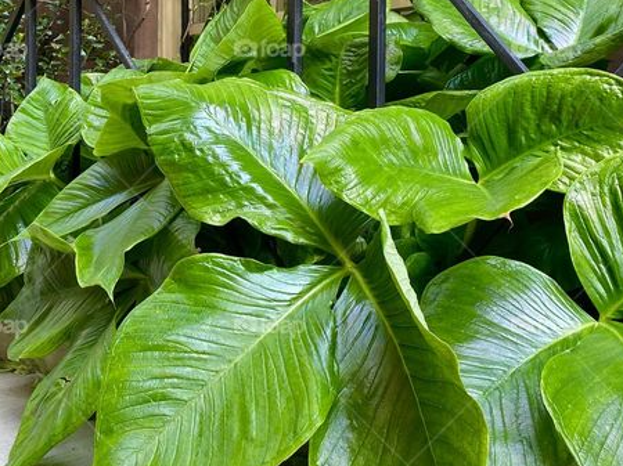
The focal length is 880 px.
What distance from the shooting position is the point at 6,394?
6.46ft

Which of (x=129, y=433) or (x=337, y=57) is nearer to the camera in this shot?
(x=129, y=433)

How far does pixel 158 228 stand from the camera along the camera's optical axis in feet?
4.77

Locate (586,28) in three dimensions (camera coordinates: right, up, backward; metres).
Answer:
(0.52, 0.39, -1.67)

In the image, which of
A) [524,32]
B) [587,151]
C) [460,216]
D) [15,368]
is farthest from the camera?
[15,368]

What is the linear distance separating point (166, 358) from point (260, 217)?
0.25 metres

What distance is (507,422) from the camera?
3.76 feet

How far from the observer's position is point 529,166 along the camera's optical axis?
123 cm

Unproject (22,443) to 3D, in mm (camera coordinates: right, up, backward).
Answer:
(-464, -335, -1422)

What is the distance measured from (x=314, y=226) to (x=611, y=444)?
0.49 meters

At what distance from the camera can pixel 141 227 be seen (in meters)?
1.46

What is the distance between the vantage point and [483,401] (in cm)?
116

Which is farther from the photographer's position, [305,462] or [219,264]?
[305,462]

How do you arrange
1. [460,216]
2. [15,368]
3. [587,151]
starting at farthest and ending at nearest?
1. [15,368]
2. [587,151]
3. [460,216]

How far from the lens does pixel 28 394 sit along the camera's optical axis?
196cm

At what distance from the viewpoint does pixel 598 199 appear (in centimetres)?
125

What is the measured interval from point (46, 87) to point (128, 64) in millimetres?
215

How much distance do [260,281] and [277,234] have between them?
0.08m

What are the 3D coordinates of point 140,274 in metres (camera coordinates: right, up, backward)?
(-0.32, -0.08, -1.61)

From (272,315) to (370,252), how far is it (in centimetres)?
19

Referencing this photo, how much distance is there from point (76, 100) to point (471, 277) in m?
1.16

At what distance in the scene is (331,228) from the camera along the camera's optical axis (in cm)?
133

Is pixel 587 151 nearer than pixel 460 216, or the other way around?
pixel 460 216
